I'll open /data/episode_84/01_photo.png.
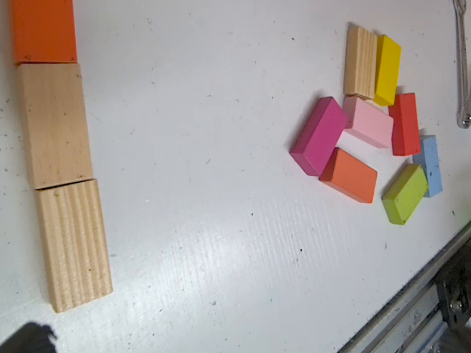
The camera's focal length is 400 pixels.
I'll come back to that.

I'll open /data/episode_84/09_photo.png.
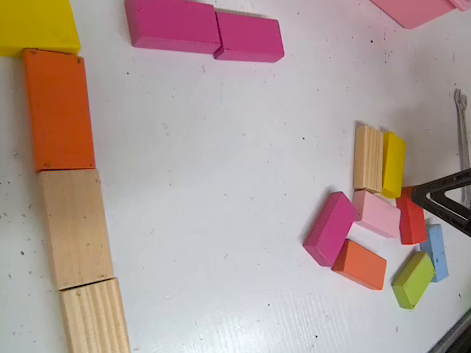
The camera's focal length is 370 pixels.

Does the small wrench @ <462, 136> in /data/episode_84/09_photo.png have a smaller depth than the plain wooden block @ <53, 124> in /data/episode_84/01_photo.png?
no

